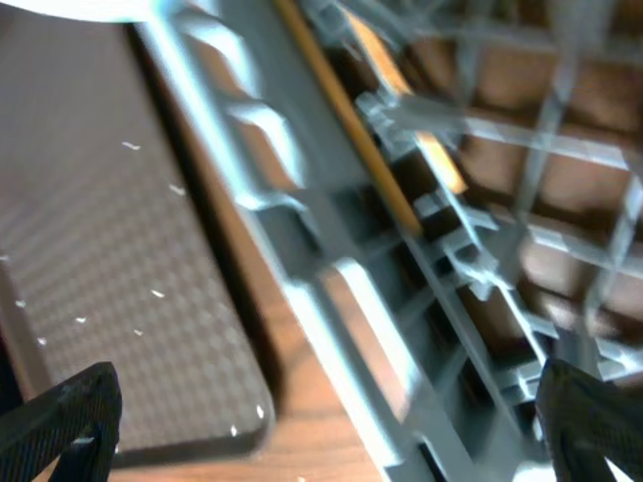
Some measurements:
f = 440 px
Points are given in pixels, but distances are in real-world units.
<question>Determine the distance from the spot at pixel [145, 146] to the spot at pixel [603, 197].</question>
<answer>27.9 centimeters.</answer>
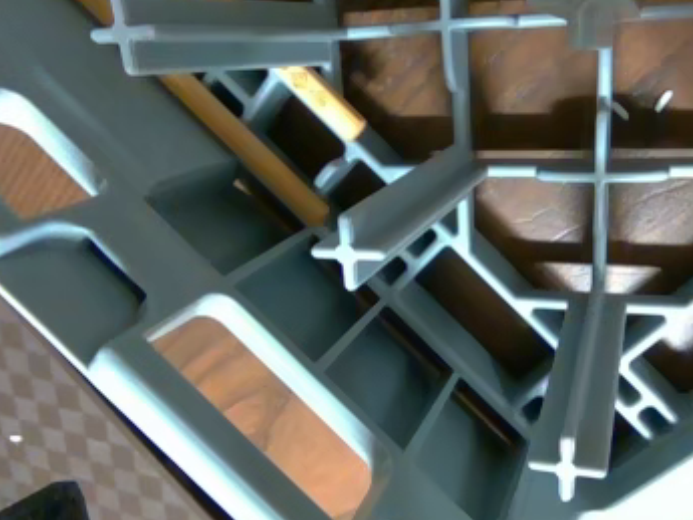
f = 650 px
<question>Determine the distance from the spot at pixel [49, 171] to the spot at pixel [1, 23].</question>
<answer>9.0 centimeters.</answer>
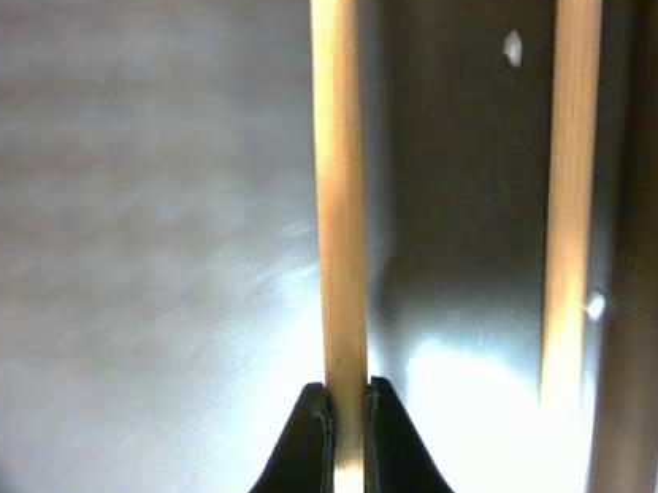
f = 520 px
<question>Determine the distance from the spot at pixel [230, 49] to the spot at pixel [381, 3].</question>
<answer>3.7 centimeters.</answer>
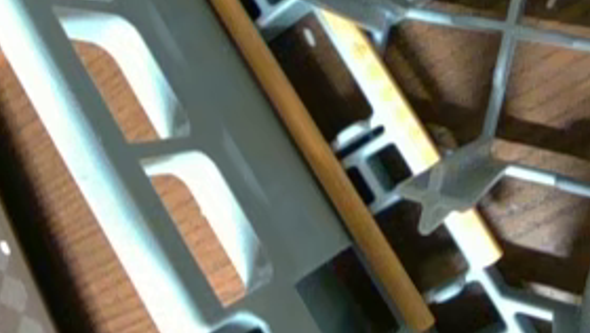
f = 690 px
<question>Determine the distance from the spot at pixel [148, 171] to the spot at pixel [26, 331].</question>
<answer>15.8 centimeters.</answer>
